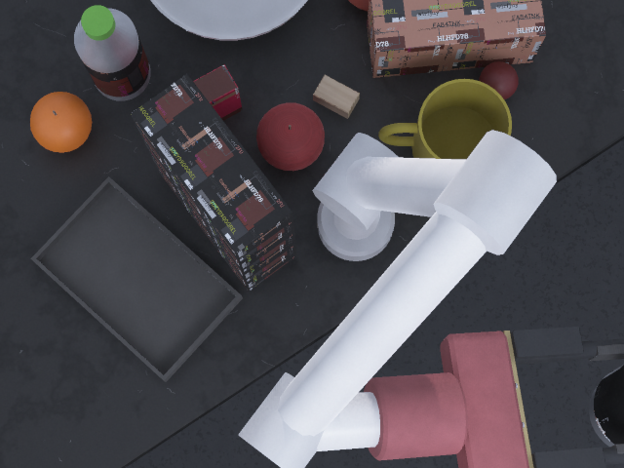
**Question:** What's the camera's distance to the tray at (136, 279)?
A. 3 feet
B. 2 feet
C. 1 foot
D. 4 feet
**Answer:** D

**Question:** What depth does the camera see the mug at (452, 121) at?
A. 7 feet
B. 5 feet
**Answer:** B

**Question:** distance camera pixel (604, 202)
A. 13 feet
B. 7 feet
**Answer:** B

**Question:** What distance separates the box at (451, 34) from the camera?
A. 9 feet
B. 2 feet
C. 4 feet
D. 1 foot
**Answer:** C

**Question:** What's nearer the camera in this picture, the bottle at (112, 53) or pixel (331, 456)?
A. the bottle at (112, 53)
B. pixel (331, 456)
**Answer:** A

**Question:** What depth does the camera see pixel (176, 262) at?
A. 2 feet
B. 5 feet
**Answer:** B

